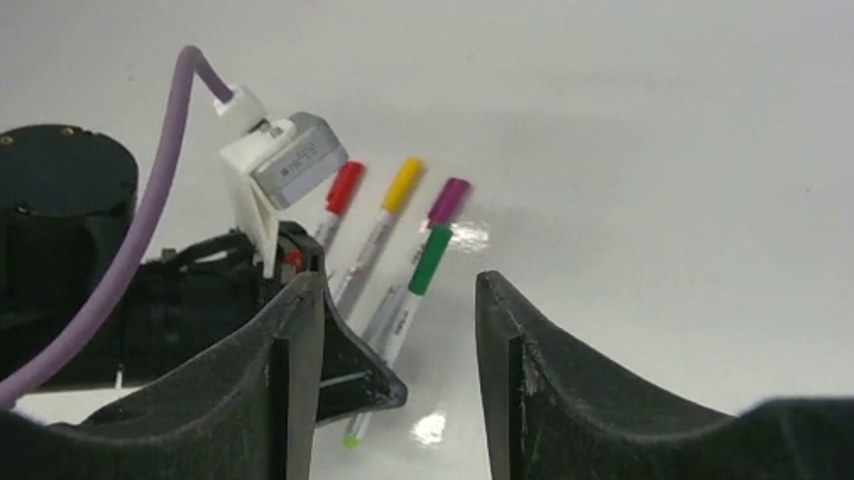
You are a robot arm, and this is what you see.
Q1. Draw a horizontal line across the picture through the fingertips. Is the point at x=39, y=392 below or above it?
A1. Below.

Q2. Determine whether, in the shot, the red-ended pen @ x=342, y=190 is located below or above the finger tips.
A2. Above.

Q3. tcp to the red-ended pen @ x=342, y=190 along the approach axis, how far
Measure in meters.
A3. 0.229 meters.

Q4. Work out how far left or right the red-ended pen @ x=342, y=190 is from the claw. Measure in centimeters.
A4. Left 4.2 centimeters.

